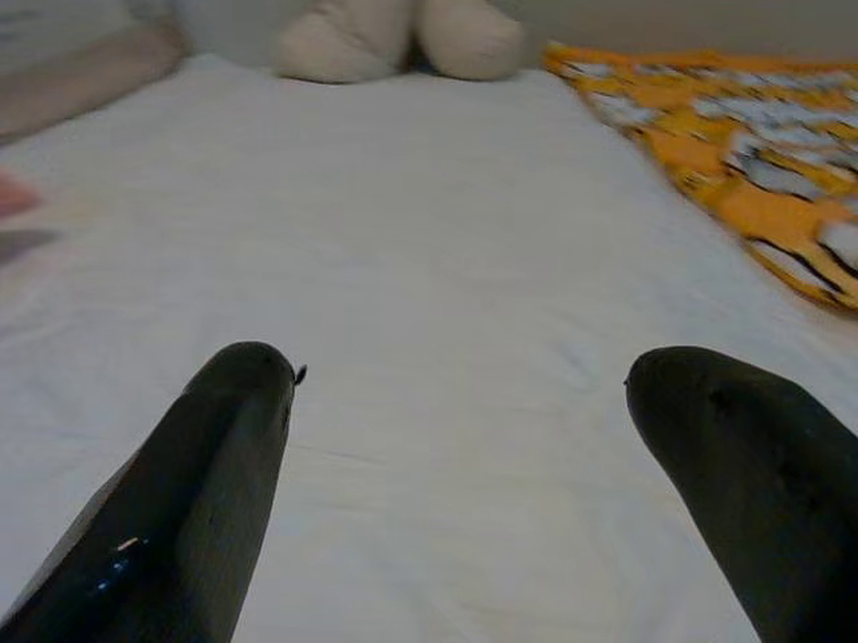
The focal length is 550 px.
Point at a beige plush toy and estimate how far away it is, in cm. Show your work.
Pixel: (350, 40)
Edges: (278, 41), (523, 41)
Size in pixels = 523 - 278 = 245 px
Actual size ≈ 46.7 cm
Distance = focal length * actual size / size in pixels = 550 * 46.7 / 245 = 104.8 cm
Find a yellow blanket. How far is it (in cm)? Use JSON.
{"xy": [782, 107], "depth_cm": 87.1}
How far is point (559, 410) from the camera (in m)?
0.324
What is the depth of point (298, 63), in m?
1.021
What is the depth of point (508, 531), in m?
0.260
